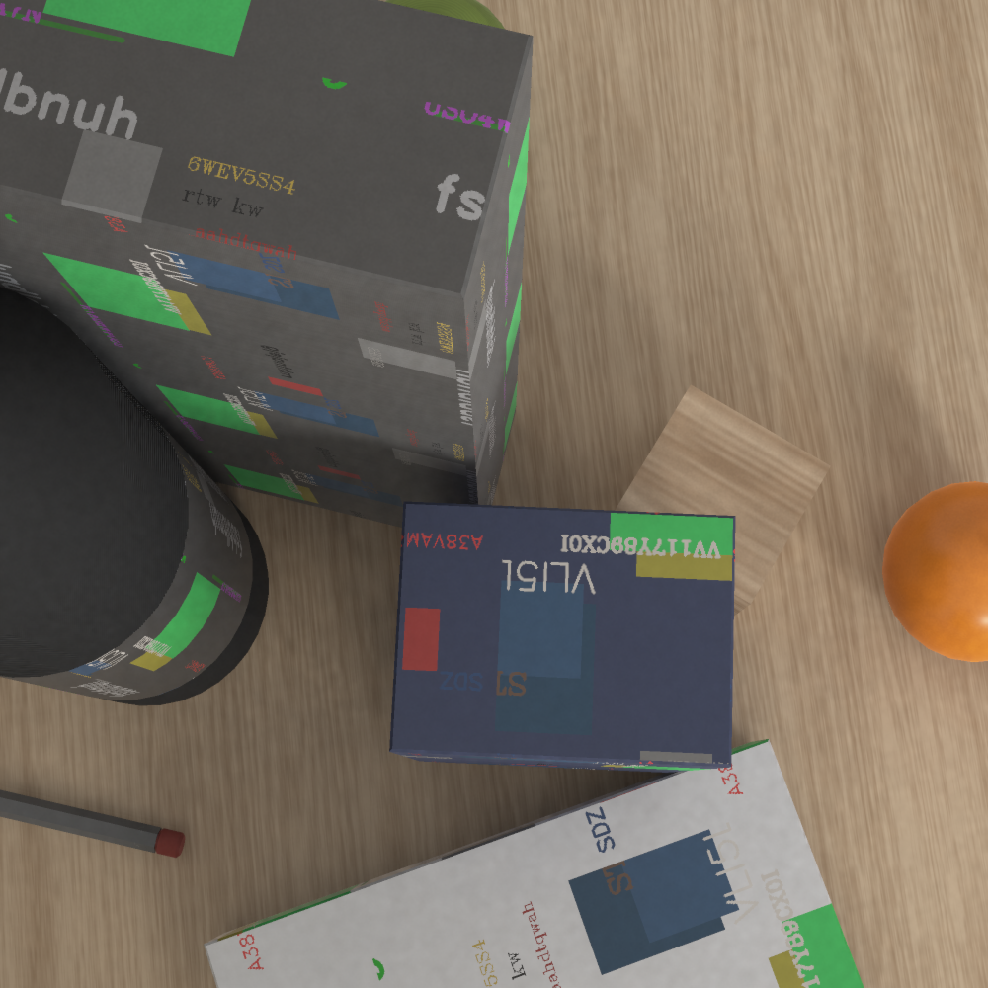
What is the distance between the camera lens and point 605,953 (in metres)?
0.52

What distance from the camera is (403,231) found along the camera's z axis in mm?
291

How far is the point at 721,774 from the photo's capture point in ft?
1.75

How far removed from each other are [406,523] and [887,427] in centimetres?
24.8

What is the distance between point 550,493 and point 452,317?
0.29 metres

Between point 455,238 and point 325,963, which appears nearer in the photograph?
point 455,238

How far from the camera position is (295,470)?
52.3 cm

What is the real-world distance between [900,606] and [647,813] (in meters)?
0.12

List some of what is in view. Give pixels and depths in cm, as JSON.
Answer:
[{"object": "block", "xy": [728, 481], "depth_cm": 53.7}]

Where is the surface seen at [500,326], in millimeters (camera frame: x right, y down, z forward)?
(2, -43, 402)

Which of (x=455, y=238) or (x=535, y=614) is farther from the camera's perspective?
(x=535, y=614)

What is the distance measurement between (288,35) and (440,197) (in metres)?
0.04

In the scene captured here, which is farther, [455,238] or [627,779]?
[627,779]

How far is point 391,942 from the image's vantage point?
522 mm

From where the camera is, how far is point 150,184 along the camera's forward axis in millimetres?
293

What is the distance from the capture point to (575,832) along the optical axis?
20.82 inches

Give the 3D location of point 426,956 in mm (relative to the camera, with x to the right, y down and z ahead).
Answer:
(-23, 154, 521)

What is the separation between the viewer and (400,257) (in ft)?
0.95
